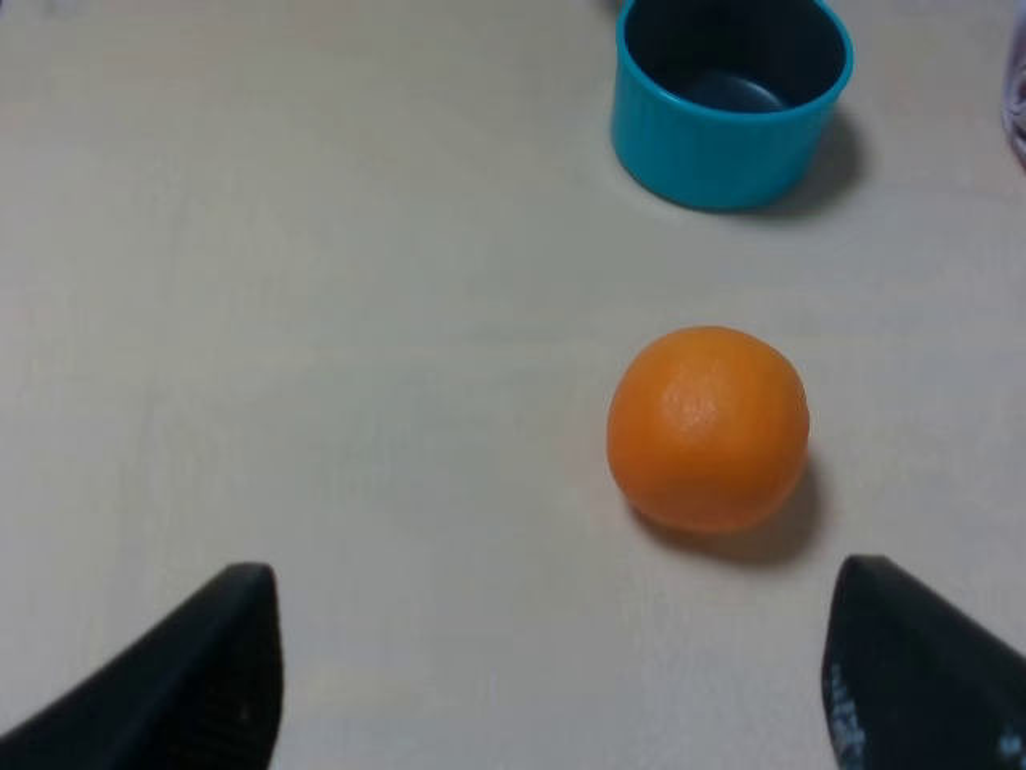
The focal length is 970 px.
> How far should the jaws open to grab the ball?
The ball: about 7.4 cm.
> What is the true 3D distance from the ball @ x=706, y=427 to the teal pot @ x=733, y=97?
roughly 23.1 cm
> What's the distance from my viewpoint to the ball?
About 34.4 cm from the camera.
